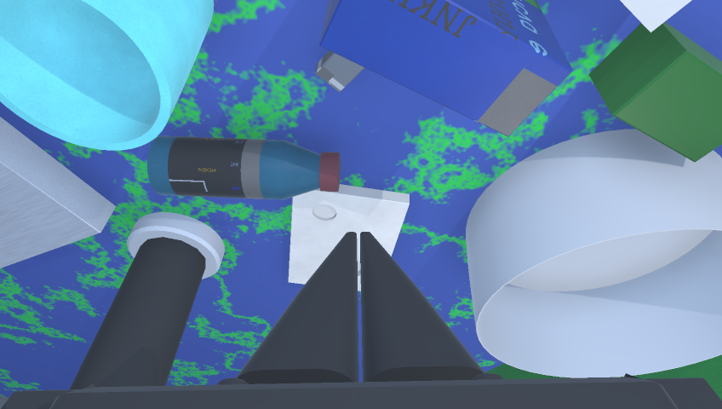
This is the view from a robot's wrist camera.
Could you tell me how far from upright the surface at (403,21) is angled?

roughly 90 deg

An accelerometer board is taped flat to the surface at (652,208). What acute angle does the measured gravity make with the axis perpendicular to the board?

roughly 90 deg

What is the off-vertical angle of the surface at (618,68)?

roughly 0 deg

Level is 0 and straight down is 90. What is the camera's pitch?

roughly 43 deg

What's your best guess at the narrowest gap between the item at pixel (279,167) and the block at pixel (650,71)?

roughly 17.6 centimetres

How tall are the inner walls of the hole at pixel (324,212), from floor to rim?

roughly 0.3 centimetres

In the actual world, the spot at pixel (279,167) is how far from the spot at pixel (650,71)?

roughly 23.4 centimetres

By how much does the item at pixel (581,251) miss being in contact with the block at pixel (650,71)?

roughly 0.8 centimetres

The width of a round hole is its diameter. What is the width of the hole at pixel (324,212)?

roughly 2.2 centimetres

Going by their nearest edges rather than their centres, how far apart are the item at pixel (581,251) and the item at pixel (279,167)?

roughly 12.1 centimetres

